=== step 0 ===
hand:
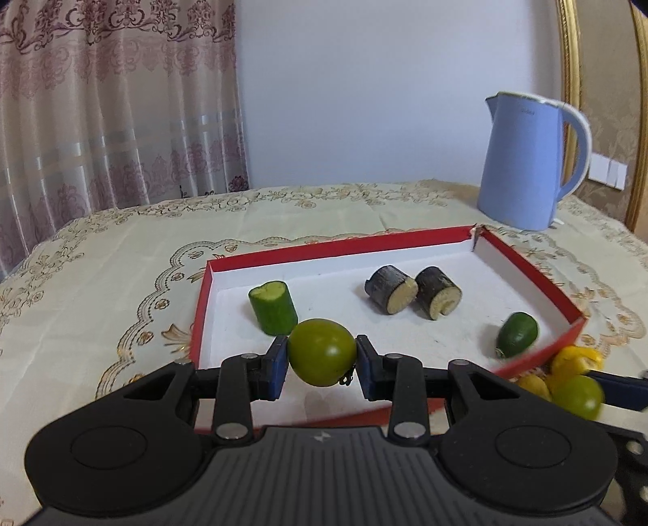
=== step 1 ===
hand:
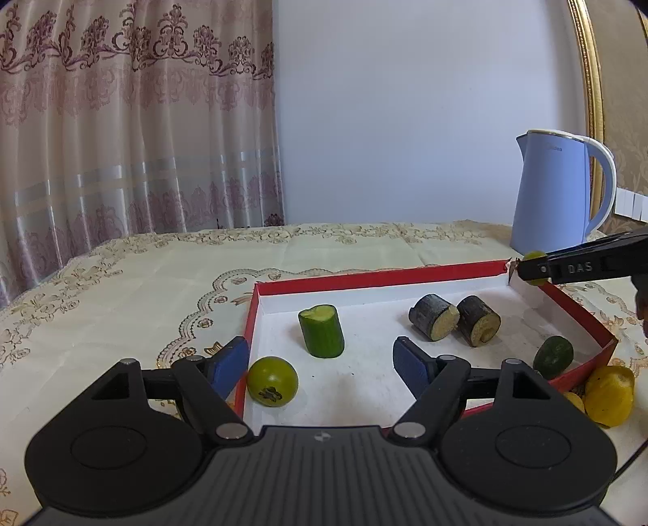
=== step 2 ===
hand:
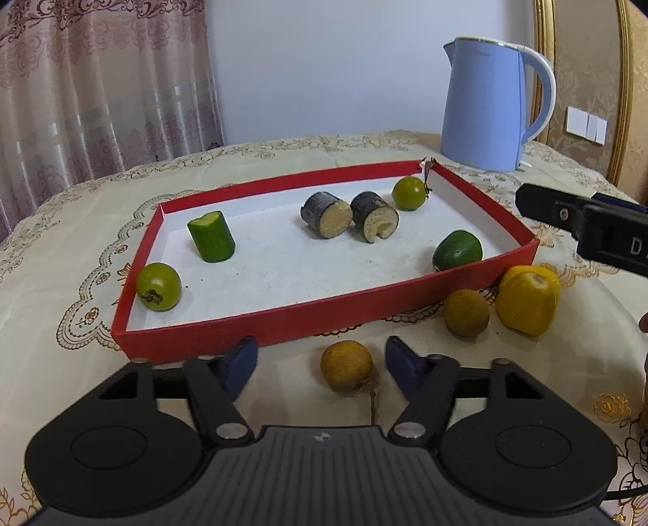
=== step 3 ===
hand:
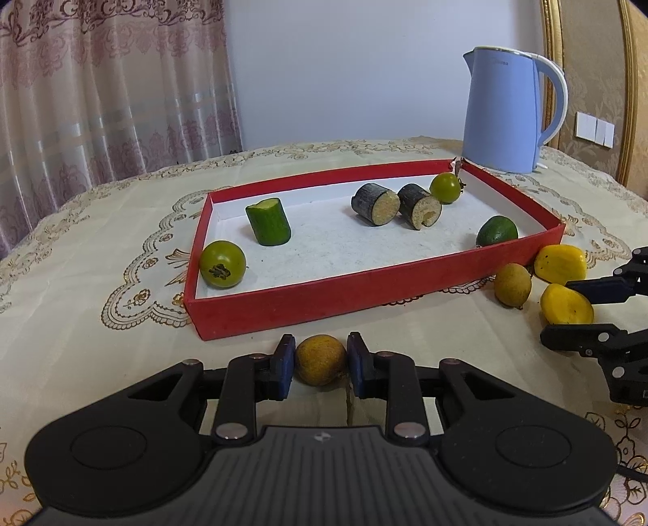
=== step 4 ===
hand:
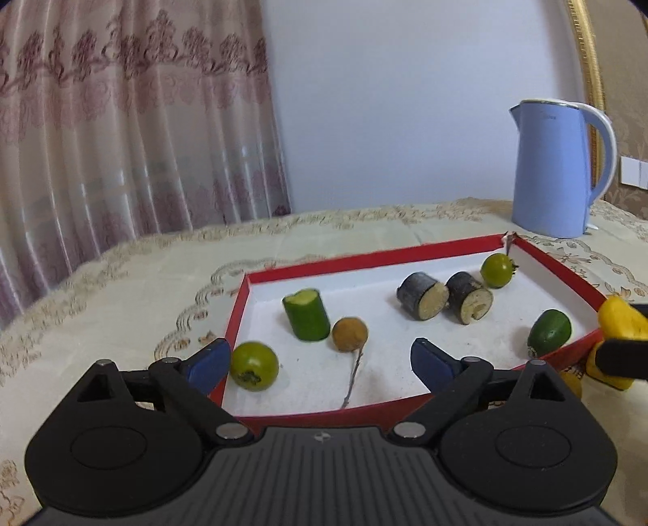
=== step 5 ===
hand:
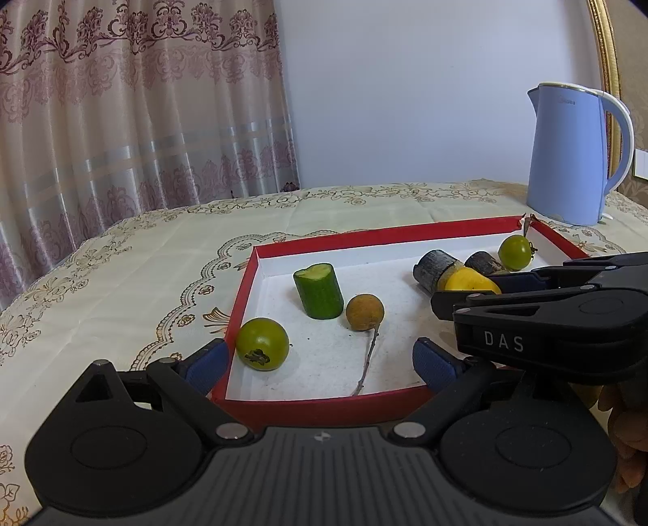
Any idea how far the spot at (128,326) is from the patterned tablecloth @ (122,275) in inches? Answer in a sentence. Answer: The vector from the spot at (128,326) to the patterned tablecloth @ (122,275) has a length of 5.6 inches.
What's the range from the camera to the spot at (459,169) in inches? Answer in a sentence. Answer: The spot at (459,169) appears at a camera distance of 41.1 inches.
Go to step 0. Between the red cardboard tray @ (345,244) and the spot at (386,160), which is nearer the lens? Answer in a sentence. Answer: Weighing the spot at (386,160) against the red cardboard tray @ (345,244) for camera distance, the nearer is the red cardboard tray @ (345,244).
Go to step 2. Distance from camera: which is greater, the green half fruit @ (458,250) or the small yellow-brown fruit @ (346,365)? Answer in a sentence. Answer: In terms of distance to the camera, between the green half fruit @ (458,250) and the small yellow-brown fruit @ (346,365) the larger belongs to the green half fruit.
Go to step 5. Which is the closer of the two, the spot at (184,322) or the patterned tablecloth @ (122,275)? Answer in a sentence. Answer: The spot at (184,322) and the patterned tablecloth @ (122,275) differ in depth, and the closer of them is the spot at (184,322).
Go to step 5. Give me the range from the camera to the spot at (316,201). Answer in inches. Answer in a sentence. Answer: The distance between the camera and the spot at (316,201) comes out to 20.4 inches.
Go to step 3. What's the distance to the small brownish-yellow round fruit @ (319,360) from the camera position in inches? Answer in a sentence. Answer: The distance from the camera to the small brownish-yellow round fruit @ (319,360) is 5.3 inches.
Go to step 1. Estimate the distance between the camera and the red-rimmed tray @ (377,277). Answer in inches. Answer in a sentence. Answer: The range from the camera to the red-rimmed tray @ (377,277) is 12.5 inches.
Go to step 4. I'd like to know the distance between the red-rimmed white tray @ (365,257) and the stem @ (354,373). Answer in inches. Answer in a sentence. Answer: The vector from the red-rimmed white tray @ (365,257) to the stem @ (354,373) has a length of 5.6 inches.
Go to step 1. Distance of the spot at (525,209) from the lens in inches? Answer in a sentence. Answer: The spot at (525,209) has a depth from the camera of 17.3 inches.
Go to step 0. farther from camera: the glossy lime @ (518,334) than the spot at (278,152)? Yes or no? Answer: no
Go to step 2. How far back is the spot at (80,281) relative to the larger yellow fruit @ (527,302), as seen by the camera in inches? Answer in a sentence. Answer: Depth-wise, the spot at (80,281) exceeds the larger yellow fruit @ (527,302) by 3.1 inches.
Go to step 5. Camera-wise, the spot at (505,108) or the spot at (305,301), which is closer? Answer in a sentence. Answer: Between the spot at (505,108) and the spot at (305,301), the lens is nearest to the spot at (305,301).
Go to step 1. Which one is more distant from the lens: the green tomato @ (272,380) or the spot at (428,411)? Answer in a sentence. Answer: Measured from the camera, the farther of the green tomato @ (272,380) and the spot at (428,411) is the green tomato @ (272,380).
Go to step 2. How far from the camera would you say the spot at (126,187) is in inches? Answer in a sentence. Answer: The estimated depth of the spot at (126,187) from the camera is 17.5 inches.
